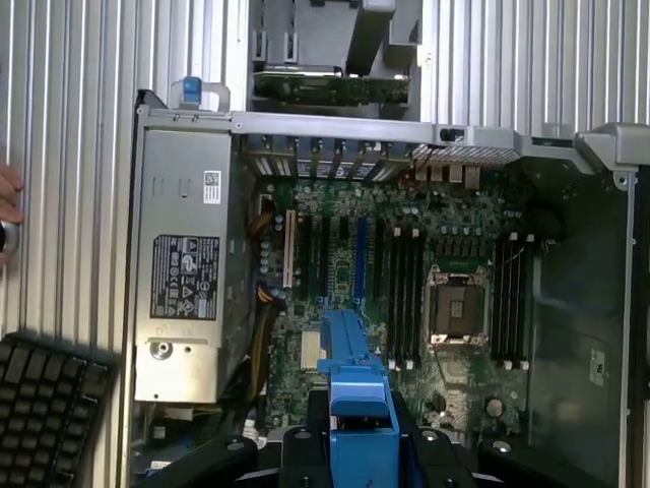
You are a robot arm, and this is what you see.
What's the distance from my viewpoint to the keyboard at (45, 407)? I'd say 42.9 centimeters.
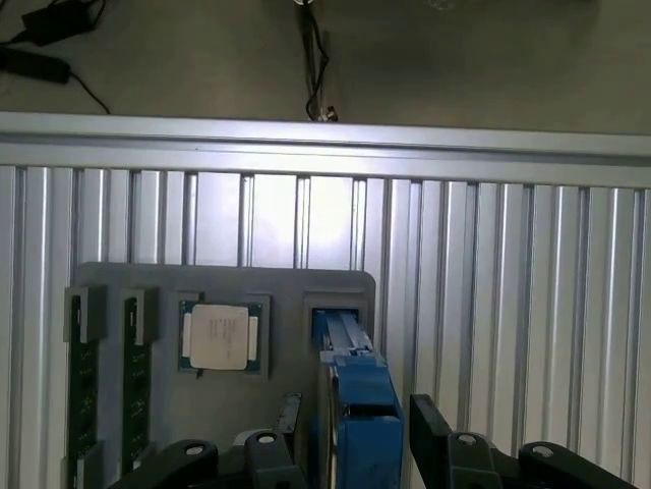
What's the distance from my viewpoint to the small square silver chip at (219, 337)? I'd say 25.6 centimeters.
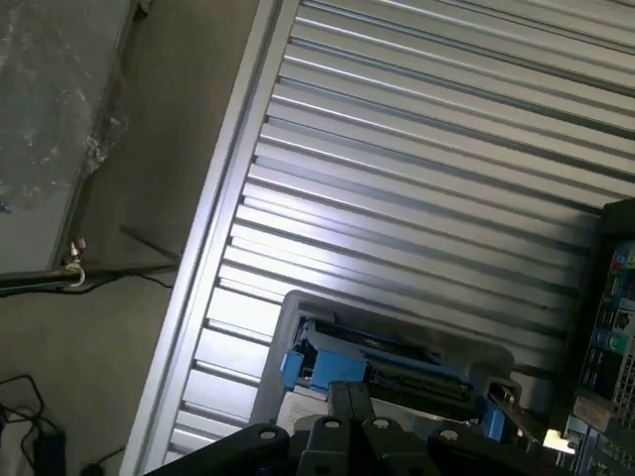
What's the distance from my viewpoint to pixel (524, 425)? I'd say 25.9 centimeters.
